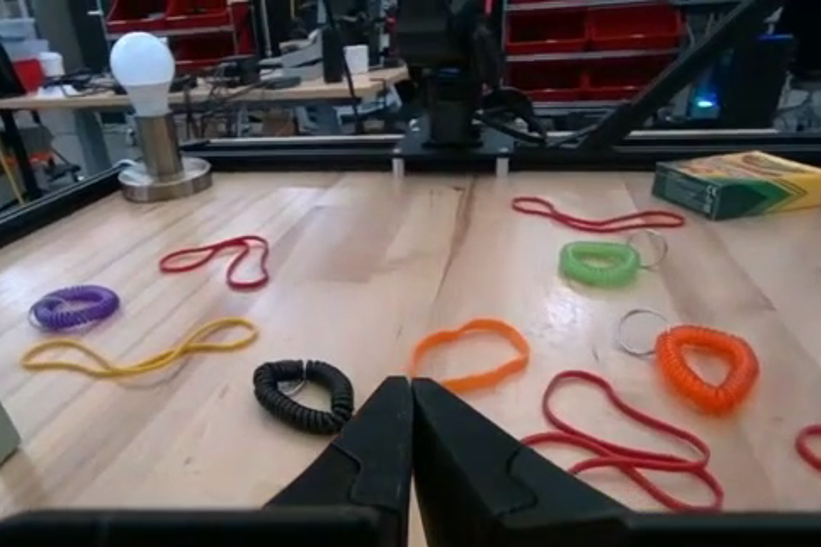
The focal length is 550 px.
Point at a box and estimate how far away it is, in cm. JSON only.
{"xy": [736, 186], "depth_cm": 40.6}
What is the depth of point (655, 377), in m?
0.253
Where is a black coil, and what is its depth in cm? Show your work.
Position in the image: (313, 422)
Edge pixels: (257, 397), (352, 397)
Apparent size = 352 - 257 = 95 px
True size ≈ 4.3 cm
Depth = focal length × true size / apparent size = 550 × 4.3 / 95 = 24.9 cm
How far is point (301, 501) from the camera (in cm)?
6.0
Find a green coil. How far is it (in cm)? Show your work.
Position in the image: (612, 274)
Edge pixels: (560, 264), (639, 264)
Apparent size = 639 - 560 = 79 px
True size ≈ 4.8 cm
Depth = focal length × true size / apparent size = 550 × 4.8 / 79 = 33.4 cm
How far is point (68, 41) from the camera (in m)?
4.740
